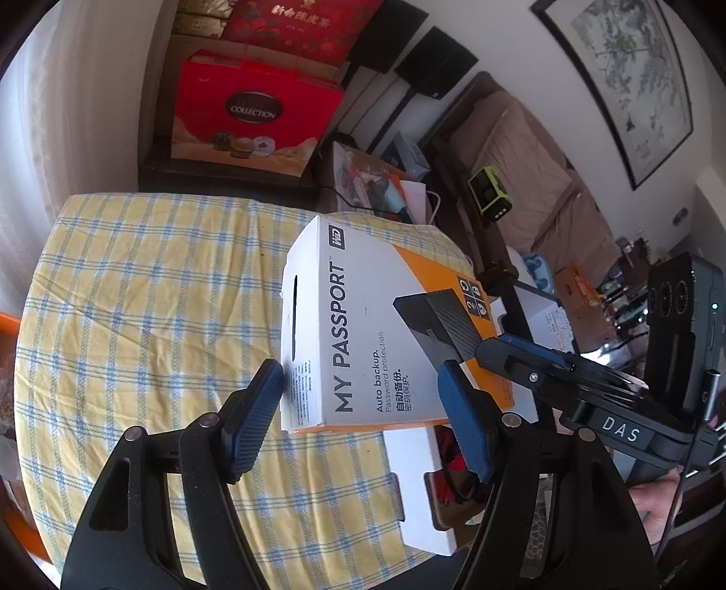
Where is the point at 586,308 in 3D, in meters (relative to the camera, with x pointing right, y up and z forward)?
(1.301, -0.092, 1.235)

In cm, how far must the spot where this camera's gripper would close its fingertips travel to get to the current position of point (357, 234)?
6.7

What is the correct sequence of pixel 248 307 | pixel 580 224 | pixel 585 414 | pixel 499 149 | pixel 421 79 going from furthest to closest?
1. pixel 580 224
2. pixel 499 149
3. pixel 421 79
4. pixel 248 307
5. pixel 585 414

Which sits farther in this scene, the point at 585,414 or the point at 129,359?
the point at 129,359

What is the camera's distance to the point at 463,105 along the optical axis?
0.860 metres

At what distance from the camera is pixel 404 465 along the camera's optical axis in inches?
7.88

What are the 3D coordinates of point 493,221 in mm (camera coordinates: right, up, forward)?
(355, 192, 677)

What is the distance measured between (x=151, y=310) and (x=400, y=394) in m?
0.205

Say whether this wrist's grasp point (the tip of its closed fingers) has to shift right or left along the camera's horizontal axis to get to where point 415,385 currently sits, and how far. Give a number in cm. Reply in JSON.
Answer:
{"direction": "right", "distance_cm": 2.4}

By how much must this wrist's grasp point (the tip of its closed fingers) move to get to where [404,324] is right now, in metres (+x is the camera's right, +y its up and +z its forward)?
(0.021, 0.020, 0.002)

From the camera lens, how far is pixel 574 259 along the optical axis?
51.34 inches

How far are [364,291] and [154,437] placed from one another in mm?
106

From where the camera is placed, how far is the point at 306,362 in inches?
4.16

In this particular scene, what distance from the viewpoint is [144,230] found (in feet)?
0.685

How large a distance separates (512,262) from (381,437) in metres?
0.810

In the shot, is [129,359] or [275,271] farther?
[275,271]

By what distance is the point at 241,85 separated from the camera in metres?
0.377

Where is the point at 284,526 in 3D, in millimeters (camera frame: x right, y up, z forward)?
(-58, -178, 153)

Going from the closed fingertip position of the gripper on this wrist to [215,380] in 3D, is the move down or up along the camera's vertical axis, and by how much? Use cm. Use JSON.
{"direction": "down", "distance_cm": 3.3}

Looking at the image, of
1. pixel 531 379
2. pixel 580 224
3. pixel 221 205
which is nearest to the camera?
pixel 531 379

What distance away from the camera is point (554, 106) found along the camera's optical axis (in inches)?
33.18

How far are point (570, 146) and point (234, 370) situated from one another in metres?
1.696

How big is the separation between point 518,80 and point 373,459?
1.324 meters

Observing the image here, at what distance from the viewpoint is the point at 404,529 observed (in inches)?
7.23

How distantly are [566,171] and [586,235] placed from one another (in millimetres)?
480

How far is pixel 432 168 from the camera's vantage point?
35.62 inches

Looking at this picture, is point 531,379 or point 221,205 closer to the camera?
point 531,379
